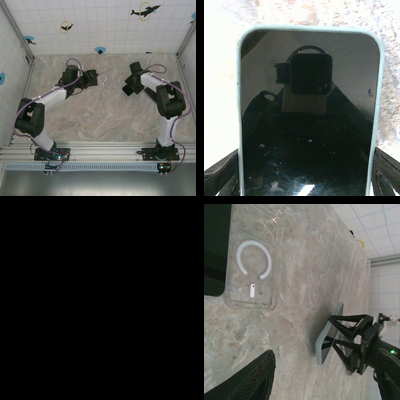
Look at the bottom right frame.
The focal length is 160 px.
Q1. Distance of the phone at pixel (326,340) from the lens? Give it in millimeters. Return JSON.
A1. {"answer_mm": 322}

Q2. how much do we shift the wrist sideways to center the fingers on the phone at pixel (326,340)
Give it in millimeters. Return JSON. Count right as positive.
A2. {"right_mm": 3}

